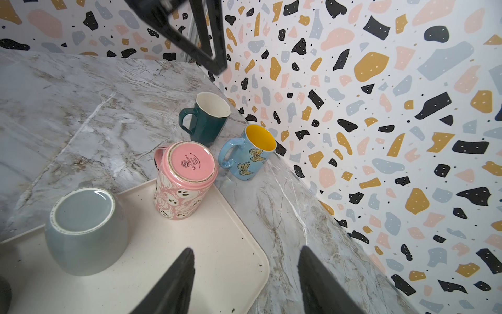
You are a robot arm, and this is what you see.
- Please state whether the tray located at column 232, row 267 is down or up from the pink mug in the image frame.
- down
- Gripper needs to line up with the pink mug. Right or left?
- left
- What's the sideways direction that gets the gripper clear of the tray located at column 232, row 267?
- right
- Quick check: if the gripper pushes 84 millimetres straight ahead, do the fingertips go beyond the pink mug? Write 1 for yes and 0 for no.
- 0
